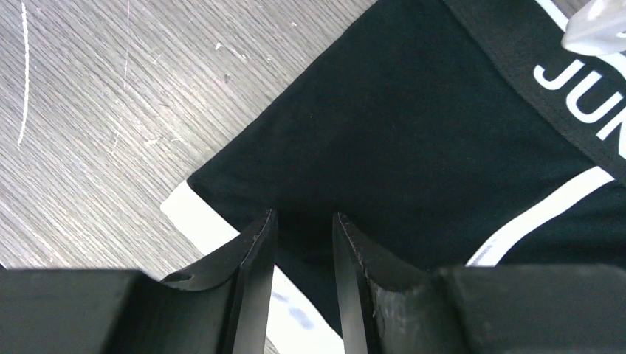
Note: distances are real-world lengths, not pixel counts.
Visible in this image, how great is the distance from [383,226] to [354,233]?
0.043m

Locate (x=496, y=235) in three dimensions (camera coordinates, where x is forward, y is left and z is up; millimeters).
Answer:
(147, -87, -25)

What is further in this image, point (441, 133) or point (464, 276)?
point (441, 133)

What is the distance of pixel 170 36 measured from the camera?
0.488 feet

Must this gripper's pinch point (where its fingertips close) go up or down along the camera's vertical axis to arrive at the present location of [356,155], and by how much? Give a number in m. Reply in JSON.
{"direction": "up", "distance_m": 0.030}

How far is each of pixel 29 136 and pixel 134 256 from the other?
0.082 m

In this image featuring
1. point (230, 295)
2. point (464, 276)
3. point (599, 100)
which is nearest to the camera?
point (464, 276)

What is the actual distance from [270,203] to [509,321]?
0.428ft

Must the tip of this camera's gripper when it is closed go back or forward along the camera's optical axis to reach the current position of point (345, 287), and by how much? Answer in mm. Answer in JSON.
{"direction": "back", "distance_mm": 60}

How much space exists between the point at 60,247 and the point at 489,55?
0.763ft

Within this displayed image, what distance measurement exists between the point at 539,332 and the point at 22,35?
22.3 centimetres

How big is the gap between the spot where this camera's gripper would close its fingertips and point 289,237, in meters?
0.014

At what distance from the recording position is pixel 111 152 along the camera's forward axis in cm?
16.0

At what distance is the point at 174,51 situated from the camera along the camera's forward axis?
0.150 m

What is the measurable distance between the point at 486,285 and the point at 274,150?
12.5cm

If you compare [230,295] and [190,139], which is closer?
[230,295]

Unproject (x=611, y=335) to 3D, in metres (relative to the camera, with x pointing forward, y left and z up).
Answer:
(0.030, -0.029, -0.015)

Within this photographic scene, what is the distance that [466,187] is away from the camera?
0.475 feet

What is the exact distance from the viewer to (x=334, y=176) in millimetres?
151

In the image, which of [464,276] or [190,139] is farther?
[190,139]

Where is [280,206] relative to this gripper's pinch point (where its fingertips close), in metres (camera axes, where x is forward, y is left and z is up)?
(0.006, 0.011, 0.005)

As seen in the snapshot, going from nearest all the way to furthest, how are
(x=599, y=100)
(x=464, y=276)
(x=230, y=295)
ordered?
1. (x=464, y=276)
2. (x=230, y=295)
3. (x=599, y=100)

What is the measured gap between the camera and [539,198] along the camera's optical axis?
0.469 feet

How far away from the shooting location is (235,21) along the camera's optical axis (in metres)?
0.145

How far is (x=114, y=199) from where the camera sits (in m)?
0.164

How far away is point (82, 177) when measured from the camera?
0.164 metres

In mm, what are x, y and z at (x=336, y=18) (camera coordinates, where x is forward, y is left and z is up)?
(141, -12, 72)
